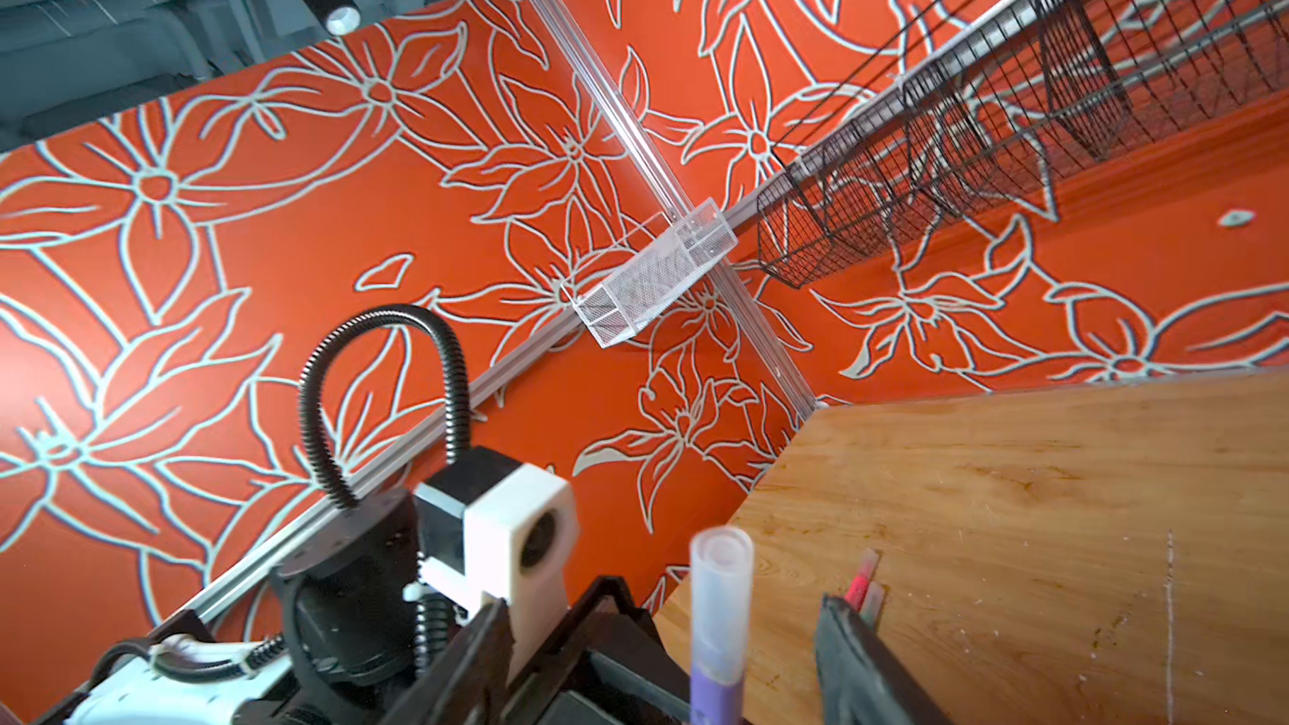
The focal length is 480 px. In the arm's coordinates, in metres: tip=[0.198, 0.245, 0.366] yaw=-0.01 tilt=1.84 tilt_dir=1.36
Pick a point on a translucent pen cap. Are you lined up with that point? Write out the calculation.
Translucent pen cap: at (719, 549)
Spot straight below the gripper: below the image
Gap right in the image ≈ 0.013 m
Gap up in the image ≈ 0.025 m
Image right, in the arm's axes = (cos(yaw), sin(yaw)) = (cos(-0.01), sin(-0.01)) = (1.000, -0.010)
Image up, in the arm's axes = (-sin(yaw), cos(yaw)) = (0.010, 1.000)
Move = gap right * image right + gap up * image up = 0.013 * (1.000, -0.010) + 0.025 * (0.010, 1.000) = (0.013, 0.025) m
Goal = tip + move = (0.198, 0.245) + (0.013, 0.025) = (0.211, 0.270) m
Distance to move = sqrt(0.013^2 + 0.025^2) = 0.028 m
Lined up (within 0.02 m)? 0.028 >= 0.02, so no
